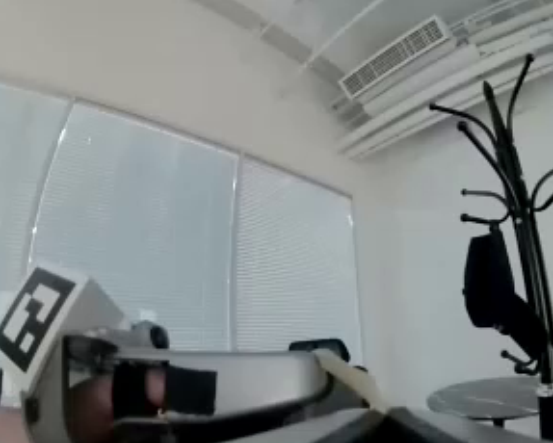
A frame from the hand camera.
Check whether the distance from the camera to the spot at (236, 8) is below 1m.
no
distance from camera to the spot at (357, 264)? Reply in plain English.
The spot at (357, 264) sits about 2.42m away.
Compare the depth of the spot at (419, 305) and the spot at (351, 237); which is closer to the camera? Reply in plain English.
The spot at (419, 305) is in front.
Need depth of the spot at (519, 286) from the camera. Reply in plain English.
Its depth is about 1.43m.
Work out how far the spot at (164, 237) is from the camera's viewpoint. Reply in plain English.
Around 1.76m.
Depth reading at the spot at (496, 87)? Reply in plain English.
Somewhere near 1.66m.
